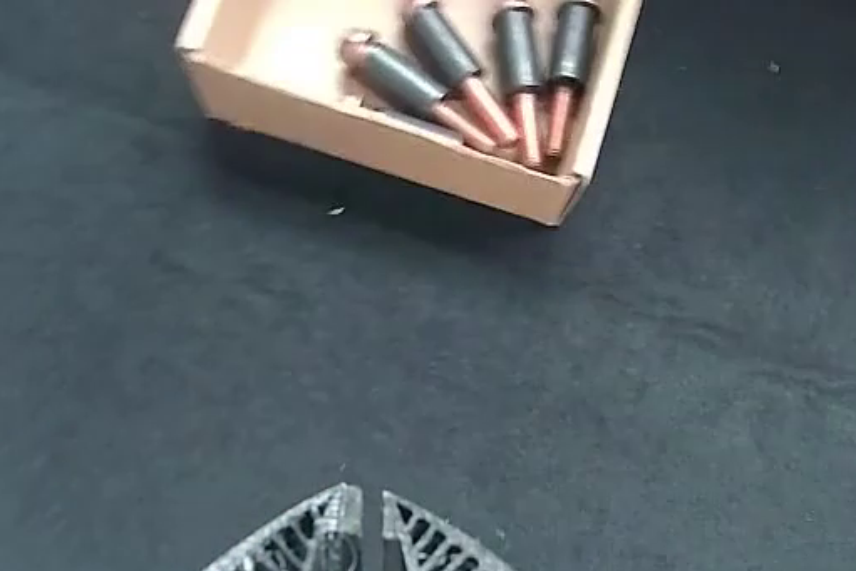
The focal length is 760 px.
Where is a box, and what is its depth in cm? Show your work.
Position in the image: (350, 134)
Endpoints: (206, 113), (610, 113)
Size in the image = 610 - 206 = 404 px
Physical size ≈ 16.0 cm
Depth = focal length * physical size / size in the image = 760 * 16.0 / 404 = 30.1 cm
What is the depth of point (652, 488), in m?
0.305
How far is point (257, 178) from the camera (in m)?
0.332
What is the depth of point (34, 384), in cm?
30.4
